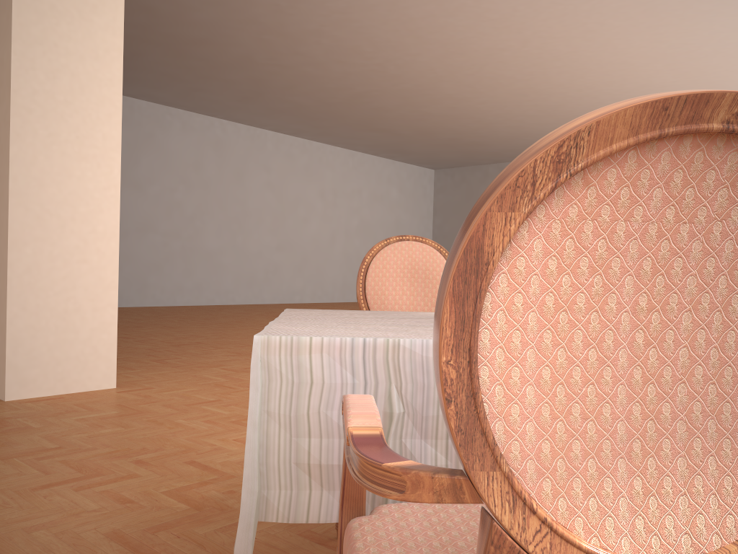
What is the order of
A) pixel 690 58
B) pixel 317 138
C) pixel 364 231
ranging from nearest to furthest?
1. pixel 690 58
2. pixel 317 138
3. pixel 364 231

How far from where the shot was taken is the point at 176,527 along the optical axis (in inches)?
76.0

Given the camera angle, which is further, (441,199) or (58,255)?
(441,199)

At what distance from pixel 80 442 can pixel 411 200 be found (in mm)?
16459

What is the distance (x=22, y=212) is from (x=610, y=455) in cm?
385

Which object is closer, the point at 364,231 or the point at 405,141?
the point at 405,141

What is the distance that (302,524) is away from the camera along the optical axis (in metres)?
1.99

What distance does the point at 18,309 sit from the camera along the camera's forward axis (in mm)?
3659

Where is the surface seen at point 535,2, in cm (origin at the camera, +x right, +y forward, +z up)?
(195, 747, 330)

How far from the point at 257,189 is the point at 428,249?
41.5 feet

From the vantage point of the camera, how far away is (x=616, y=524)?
533mm

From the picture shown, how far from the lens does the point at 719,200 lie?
0.50 metres

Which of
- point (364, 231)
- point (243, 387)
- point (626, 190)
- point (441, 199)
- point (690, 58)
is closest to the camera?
point (626, 190)

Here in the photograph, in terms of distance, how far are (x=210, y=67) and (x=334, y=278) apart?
7.29 m

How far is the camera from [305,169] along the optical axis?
15604mm

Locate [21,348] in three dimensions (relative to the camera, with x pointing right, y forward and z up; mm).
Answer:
(-2000, 3683, -364)

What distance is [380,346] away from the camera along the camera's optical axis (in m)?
1.06

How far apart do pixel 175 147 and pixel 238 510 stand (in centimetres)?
1193

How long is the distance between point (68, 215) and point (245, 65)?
6.92 metres

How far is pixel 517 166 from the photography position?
0.48m

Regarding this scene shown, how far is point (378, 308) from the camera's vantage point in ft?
7.50

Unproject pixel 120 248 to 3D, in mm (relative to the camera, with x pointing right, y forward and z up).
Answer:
(-4715, 12137, 688)

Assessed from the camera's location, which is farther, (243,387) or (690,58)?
(690,58)
